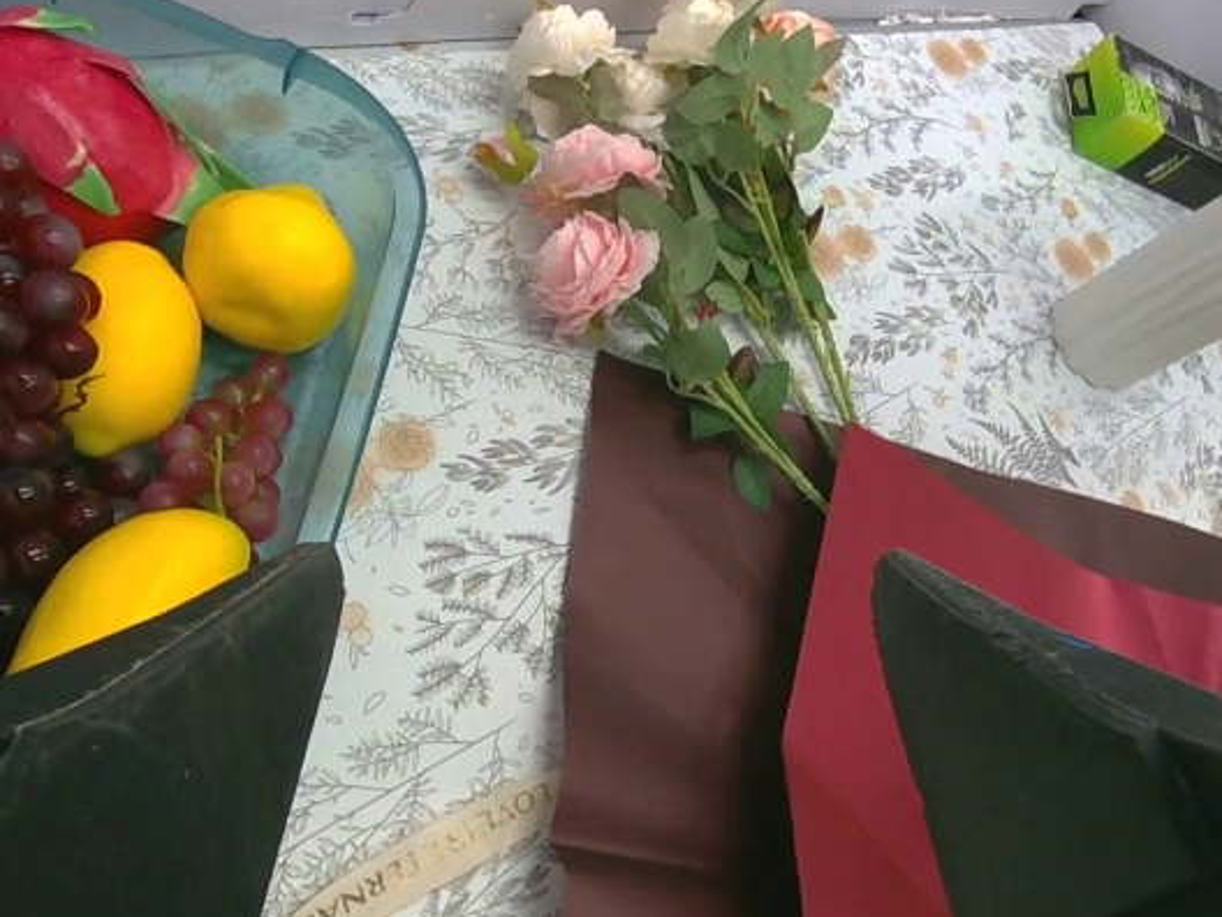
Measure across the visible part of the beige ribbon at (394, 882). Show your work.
Physical span ~ 2.3 cm
Opposite edges: (379, 855), (407, 904)
Span in pixels = sqrt((407 - 379)**2 + (904 - 855)**2) = 56 px
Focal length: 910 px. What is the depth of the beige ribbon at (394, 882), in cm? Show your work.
Depth = focal length * physical span / span in pixels = 910 * 2.3 / 56 = 37.4 cm
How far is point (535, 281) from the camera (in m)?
0.482
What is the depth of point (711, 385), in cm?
50.3
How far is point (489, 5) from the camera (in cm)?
56.0
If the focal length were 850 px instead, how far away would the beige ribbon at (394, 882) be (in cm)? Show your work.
Depth = focal length * physical span / span in pixels = 850 * 2.3 / 56 = 34.9 cm
